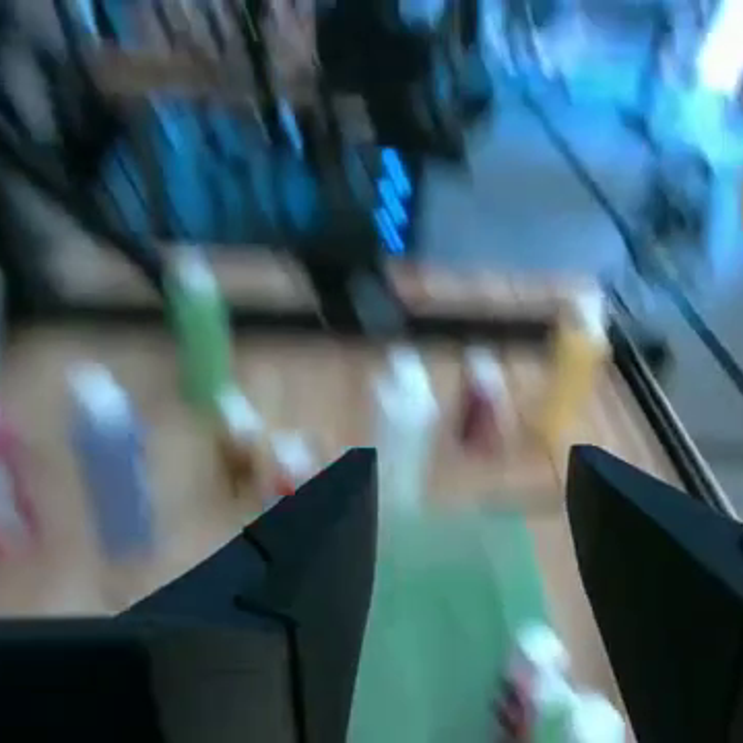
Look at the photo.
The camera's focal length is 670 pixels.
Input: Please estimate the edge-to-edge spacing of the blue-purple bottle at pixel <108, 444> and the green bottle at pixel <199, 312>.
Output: Roughly 0.149 metres
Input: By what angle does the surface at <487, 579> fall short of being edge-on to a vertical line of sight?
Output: Roughly 89°
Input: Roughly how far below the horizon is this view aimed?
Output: Roughly 39°
